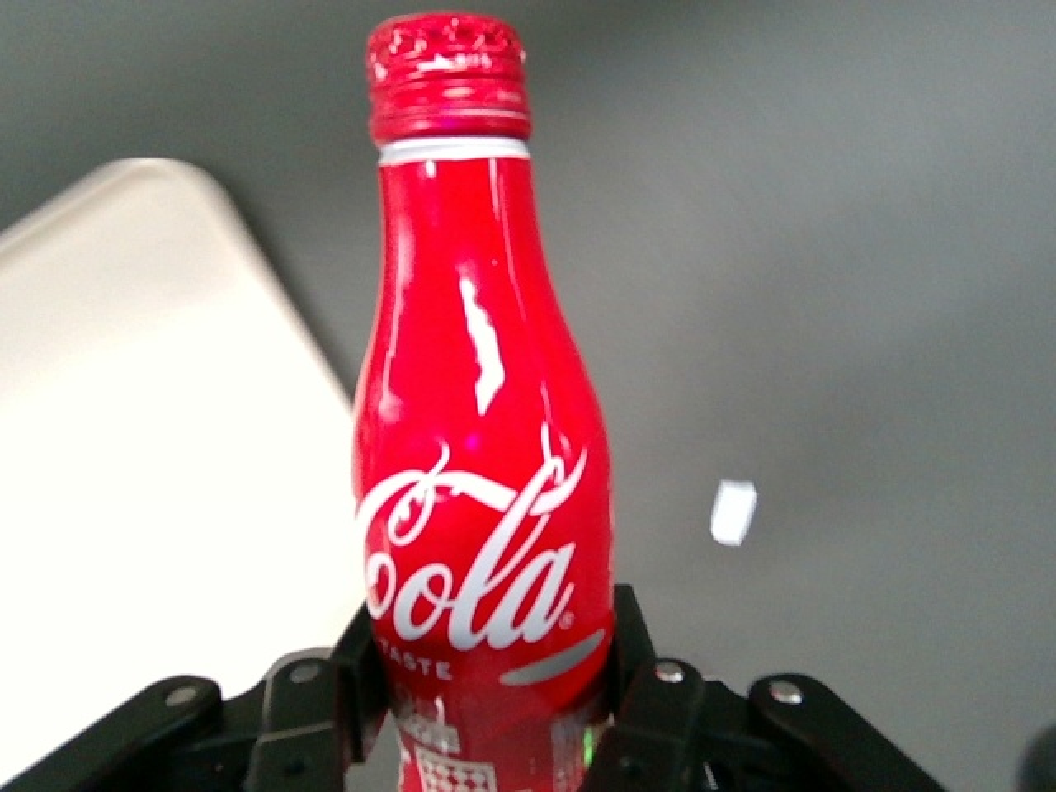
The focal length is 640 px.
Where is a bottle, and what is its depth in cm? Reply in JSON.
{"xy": [482, 474], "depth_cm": 9.9}
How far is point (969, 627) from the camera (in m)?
0.329
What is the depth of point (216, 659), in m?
0.331
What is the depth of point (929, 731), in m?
0.333
